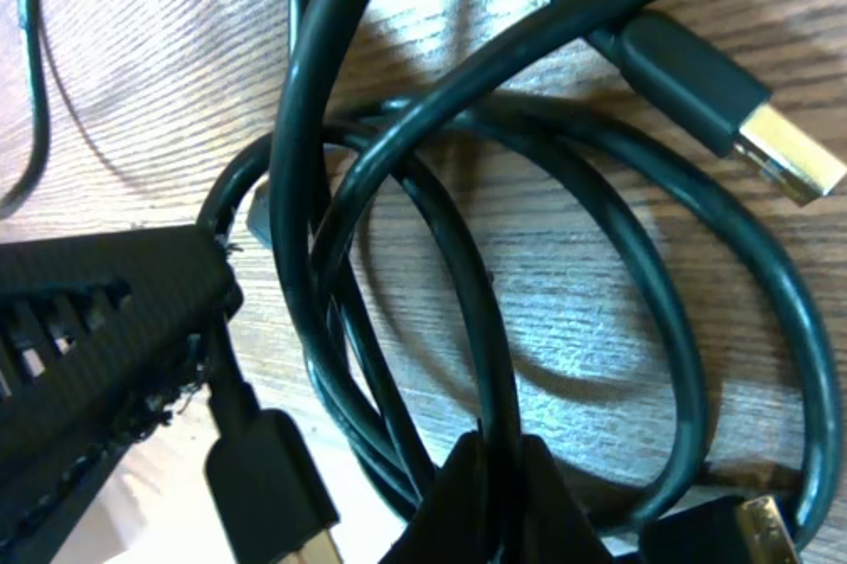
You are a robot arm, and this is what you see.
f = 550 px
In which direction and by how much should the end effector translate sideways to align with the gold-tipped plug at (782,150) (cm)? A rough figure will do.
3 cm right
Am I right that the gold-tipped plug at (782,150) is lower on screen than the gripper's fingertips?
no
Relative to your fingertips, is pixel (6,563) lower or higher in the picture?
lower
